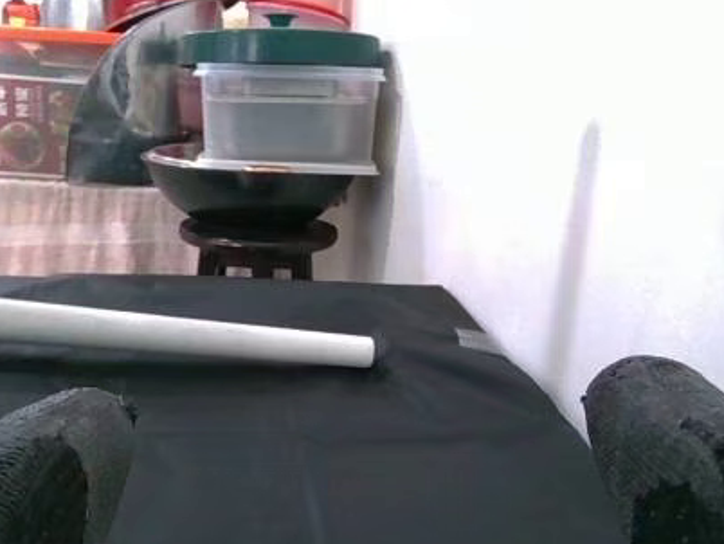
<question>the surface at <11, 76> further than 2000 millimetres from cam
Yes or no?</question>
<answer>No.</answer>
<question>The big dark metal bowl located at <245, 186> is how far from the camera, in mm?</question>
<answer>1061</answer>
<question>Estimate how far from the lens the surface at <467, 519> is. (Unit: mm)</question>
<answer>417</answer>
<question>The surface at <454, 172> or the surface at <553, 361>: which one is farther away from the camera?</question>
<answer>surface at <454, 172></answer>
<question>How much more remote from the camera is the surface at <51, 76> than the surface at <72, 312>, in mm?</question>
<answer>753</answer>
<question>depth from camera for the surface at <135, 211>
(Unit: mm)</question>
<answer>1393</answer>
